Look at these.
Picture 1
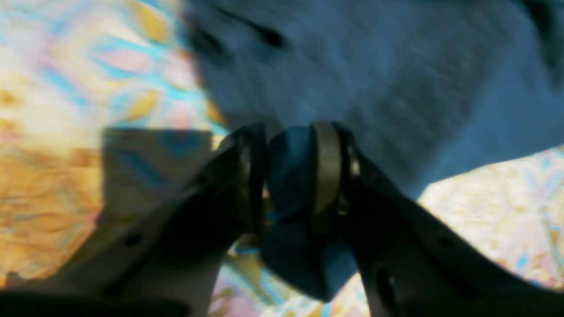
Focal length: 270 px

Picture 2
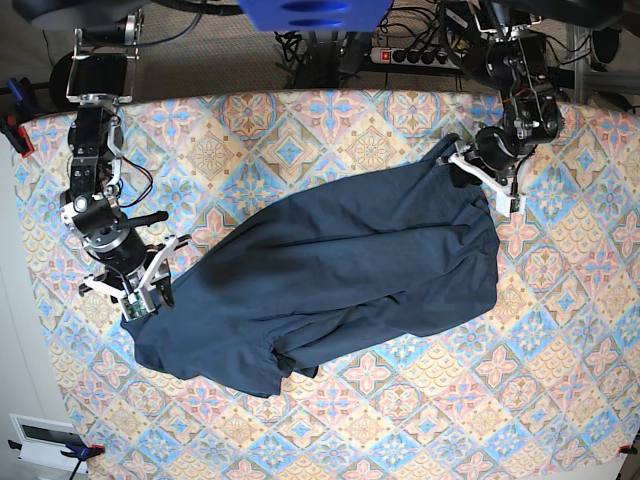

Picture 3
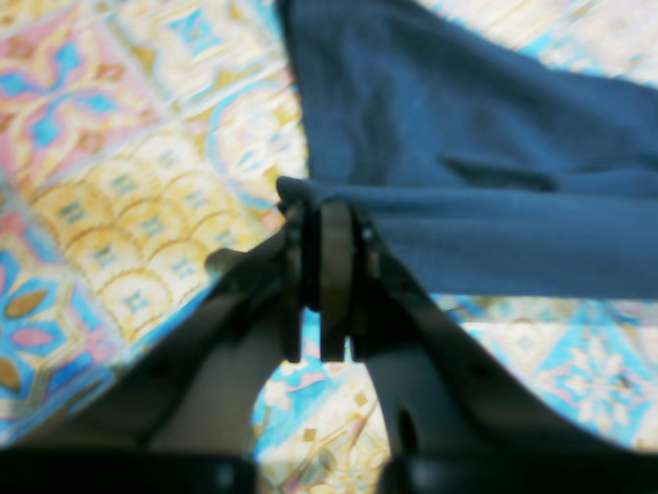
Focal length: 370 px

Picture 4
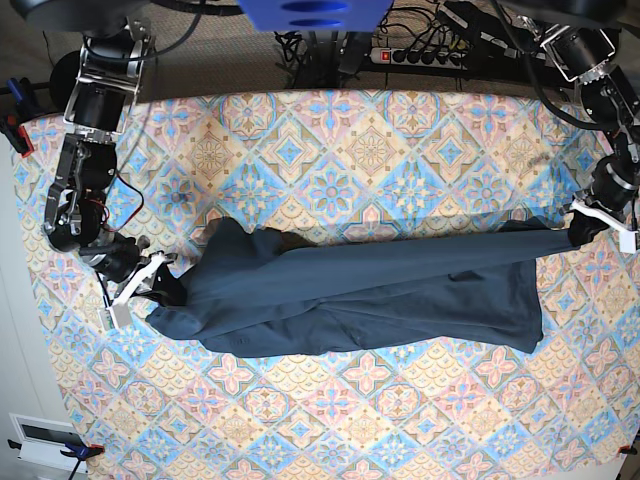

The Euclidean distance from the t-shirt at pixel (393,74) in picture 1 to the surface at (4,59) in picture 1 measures 15.8 cm.
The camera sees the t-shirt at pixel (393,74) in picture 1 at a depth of 12.6 cm.
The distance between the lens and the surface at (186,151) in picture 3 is 21.5 cm.
